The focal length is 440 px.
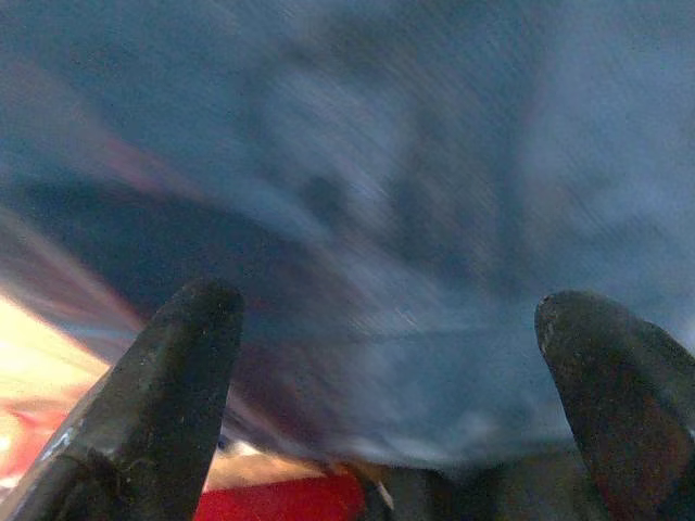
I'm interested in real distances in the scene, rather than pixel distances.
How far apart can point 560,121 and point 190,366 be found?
0.11m

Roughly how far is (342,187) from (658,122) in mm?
93

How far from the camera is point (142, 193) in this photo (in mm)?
142

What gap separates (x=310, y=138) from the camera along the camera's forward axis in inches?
4.93

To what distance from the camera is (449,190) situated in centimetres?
14.0

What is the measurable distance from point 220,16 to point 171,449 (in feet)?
0.29

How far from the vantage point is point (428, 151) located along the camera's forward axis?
0.421 feet

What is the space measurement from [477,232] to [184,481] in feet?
0.39

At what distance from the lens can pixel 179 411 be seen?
0.215ft

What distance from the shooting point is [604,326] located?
8.0cm

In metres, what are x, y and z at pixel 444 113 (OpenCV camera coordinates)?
(0.025, -0.039, 0.119)

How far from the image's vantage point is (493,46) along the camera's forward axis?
105 mm

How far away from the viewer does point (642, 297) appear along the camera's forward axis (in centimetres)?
18.8

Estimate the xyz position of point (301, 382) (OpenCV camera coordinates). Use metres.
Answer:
(-0.029, 0.071, 0.248)

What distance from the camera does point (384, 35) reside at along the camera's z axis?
0.10 meters

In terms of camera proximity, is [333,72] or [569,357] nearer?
[569,357]

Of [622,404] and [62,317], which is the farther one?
[62,317]

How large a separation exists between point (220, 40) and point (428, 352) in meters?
0.16

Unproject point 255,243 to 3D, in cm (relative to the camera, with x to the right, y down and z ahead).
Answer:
(-3.5, -0.5, 15.9)

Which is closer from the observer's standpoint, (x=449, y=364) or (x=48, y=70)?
(x=48, y=70)

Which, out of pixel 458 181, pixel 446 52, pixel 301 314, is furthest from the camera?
pixel 301 314

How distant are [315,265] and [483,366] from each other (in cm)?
11.5

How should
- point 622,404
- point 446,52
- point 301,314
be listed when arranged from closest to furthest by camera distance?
point 622,404 → point 446,52 → point 301,314
